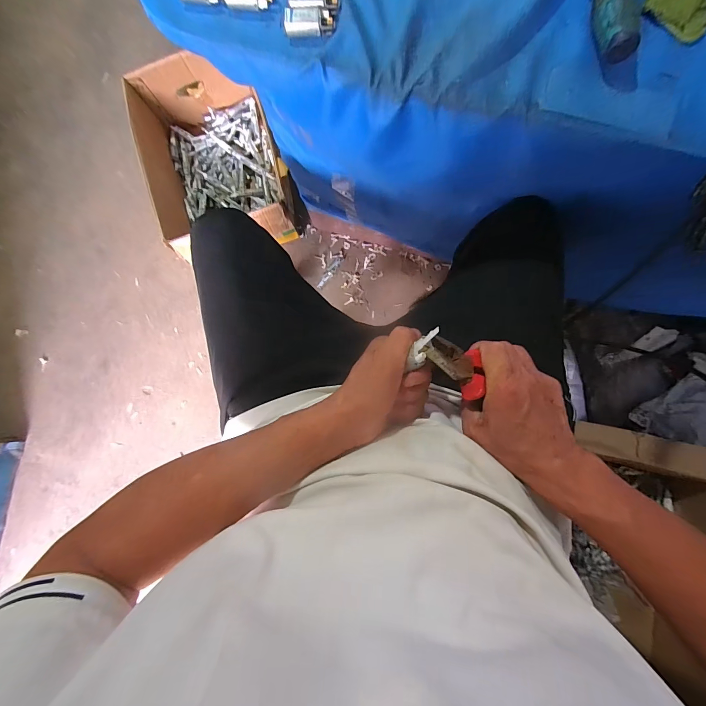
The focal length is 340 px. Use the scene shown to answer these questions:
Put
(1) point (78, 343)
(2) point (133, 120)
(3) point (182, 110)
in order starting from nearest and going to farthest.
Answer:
(2) point (133, 120)
(3) point (182, 110)
(1) point (78, 343)

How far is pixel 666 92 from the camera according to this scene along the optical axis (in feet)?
0.994

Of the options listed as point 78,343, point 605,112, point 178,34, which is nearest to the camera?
point 605,112

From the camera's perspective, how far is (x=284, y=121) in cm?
51.7

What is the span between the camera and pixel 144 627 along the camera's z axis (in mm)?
180

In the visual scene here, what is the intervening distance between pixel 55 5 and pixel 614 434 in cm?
192.0

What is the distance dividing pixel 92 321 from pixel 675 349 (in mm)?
1523

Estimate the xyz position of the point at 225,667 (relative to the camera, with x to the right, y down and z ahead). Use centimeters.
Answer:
(-6.3, 15.5, 16.8)

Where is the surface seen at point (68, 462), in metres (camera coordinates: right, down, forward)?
(-0.800, 0.309, 0.956)

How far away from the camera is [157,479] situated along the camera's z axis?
26.9cm

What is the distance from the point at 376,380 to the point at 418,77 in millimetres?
284

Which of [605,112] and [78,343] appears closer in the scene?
[605,112]

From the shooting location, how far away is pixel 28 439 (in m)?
0.979

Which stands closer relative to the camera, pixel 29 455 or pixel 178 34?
pixel 178 34

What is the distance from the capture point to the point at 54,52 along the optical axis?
3.332ft

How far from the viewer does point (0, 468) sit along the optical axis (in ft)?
3.056

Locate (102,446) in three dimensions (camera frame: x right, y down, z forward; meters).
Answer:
(-0.715, 0.266, 0.968)

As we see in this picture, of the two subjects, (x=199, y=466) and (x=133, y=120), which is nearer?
(x=199, y=466)

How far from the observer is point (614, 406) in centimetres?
80.0

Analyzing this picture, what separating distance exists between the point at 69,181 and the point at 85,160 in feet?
0.386

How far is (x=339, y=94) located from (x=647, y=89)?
0.281 metres

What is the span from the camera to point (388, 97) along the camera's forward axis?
12.97 inches

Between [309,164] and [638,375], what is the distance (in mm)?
841
